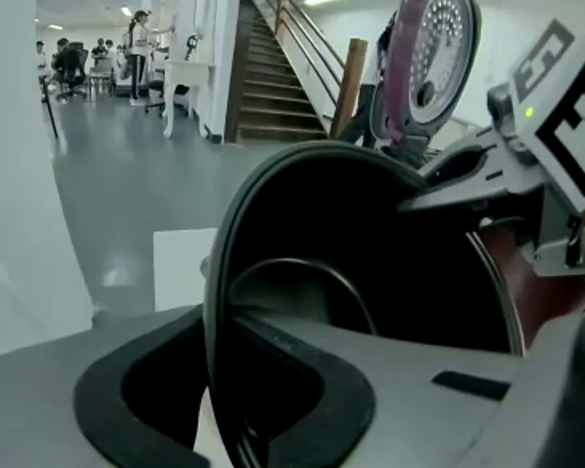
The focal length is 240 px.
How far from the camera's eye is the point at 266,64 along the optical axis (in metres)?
2.886

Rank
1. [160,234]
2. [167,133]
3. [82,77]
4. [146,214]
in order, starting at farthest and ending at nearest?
1. [82,77]
2. [167,133]
3. [146,214]
4. [160,234]

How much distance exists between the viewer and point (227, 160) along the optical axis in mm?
1975

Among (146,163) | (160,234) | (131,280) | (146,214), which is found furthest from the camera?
(146,163)

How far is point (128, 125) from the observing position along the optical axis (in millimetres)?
2092

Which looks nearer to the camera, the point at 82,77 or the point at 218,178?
the point at 218,178

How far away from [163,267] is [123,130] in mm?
2564

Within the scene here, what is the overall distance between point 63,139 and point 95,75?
2.442 metres

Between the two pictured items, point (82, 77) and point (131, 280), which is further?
point (82, 77)

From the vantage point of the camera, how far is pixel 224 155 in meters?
2.017

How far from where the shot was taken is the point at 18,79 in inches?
6.28

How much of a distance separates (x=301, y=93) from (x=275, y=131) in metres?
0.901

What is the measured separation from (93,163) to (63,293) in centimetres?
160.3

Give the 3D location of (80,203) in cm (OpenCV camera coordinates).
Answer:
(-126.7, -14.3, 108.8)

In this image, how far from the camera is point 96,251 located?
3.065 feet

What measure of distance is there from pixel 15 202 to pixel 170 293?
0.997 ft

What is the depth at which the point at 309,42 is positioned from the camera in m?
2.786

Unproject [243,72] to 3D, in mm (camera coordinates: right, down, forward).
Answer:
(-360, -1438, 1837)

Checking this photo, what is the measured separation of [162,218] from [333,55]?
277.2 centimetres

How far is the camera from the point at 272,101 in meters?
2.705

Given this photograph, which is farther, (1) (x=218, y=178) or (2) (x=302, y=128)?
(2) (x=302, y=128)

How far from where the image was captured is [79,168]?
130.3 centimetres

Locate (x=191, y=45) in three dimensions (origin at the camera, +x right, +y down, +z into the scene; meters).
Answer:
(-1.063, -2.227, 2.125)
